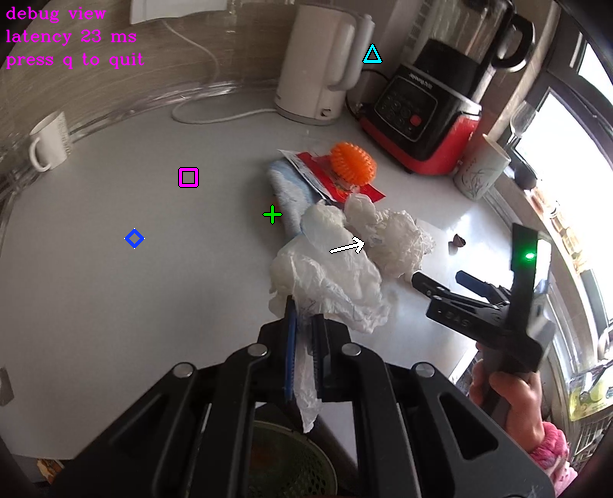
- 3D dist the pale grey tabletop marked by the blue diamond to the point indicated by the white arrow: 253 millimetres
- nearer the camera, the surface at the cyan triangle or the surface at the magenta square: The surface at the magenta square
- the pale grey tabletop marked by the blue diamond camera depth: 221 millimetres
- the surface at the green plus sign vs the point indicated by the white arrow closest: The point indicated by the white arrow
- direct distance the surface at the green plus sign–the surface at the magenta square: 133 millimetres
